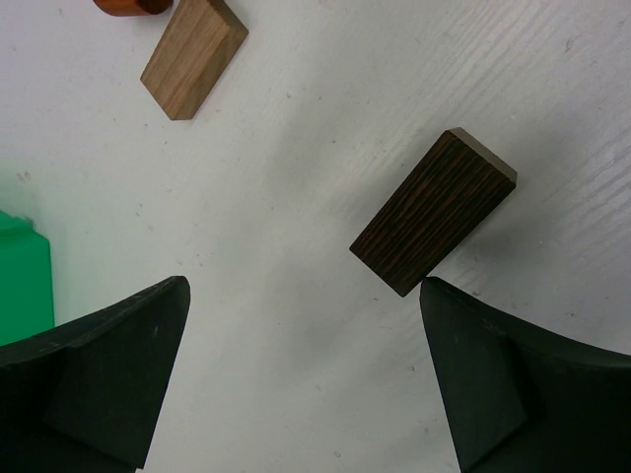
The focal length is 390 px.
**Question:** Side of the dark brown wooden block at column 460, row 181 with respect to the end effector: left or right?
**Answer:** Right.

**Question:** What is the Euclidean distance from the gripper fingertips to the green plastic bin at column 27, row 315?
**Answer:** Around 29.9 cm, I'd say.

**Question:** Along the line the hand is pointing, how far ahead of the fingertips does the dark brown wooden block at column 460, row 181 lie?
**Answer:** 2.0 cm ahead.

